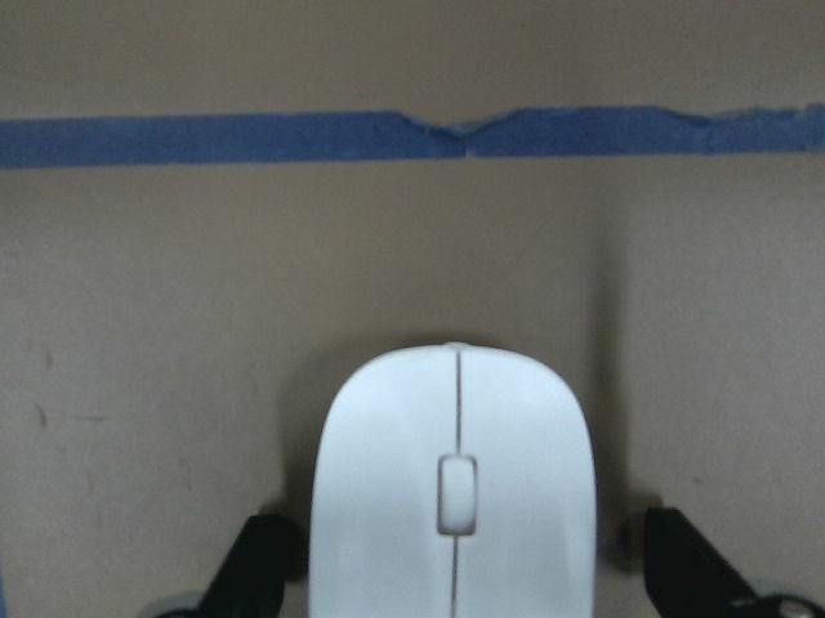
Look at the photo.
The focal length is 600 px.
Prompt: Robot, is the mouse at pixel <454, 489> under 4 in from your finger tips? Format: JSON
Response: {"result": true}

